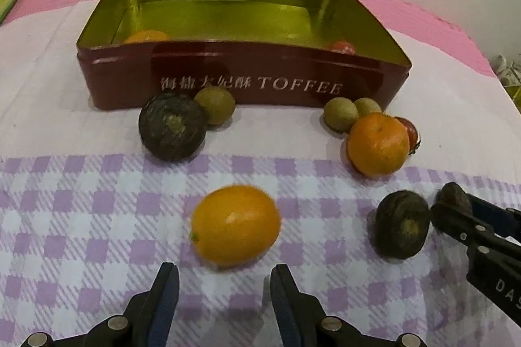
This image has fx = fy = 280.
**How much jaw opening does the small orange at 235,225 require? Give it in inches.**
1.6 inches

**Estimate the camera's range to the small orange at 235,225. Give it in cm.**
Its depth is about 11.1 centimeters.

